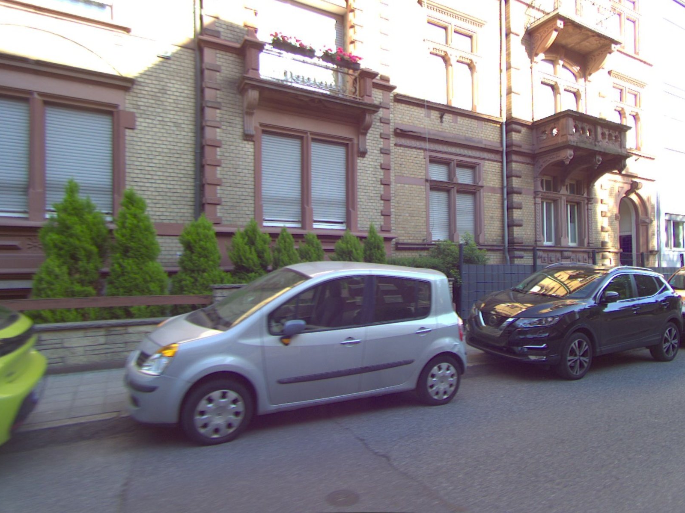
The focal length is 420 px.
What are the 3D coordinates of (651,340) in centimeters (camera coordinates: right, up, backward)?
(534, -140, -692)

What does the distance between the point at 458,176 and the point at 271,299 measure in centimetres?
986

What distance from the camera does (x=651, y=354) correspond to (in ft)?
24.0

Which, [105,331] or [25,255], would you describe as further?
[25,255]

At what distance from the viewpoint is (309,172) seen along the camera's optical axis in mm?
10109

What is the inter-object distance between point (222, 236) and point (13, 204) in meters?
3.53

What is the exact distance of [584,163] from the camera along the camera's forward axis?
1337 cm

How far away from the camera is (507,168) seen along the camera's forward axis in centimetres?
1296

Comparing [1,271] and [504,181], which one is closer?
[1,271]

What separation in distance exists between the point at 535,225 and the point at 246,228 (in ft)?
31.4

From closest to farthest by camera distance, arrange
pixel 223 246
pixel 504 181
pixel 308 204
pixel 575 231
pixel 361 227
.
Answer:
pixel 223 246 < pixel 308 204 < pixel 361 227 < pixel 504 181 < pixel 575 231

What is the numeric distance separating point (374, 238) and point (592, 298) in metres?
4.53

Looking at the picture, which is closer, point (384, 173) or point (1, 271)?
point (1, 271)

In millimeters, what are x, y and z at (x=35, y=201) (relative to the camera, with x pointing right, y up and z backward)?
(-5405, 943, -7852)

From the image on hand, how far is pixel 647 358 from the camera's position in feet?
23.1

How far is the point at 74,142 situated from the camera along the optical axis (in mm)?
8315

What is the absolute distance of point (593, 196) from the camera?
14.8 meters

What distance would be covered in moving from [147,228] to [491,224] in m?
9.64

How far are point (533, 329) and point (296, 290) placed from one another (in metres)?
3.59

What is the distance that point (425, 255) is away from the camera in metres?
9.96

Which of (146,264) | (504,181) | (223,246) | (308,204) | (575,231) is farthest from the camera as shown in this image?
(575,231)

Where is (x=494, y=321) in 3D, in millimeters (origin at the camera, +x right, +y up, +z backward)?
(2291, -937, -6207)

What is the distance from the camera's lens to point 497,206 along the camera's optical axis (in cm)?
1298
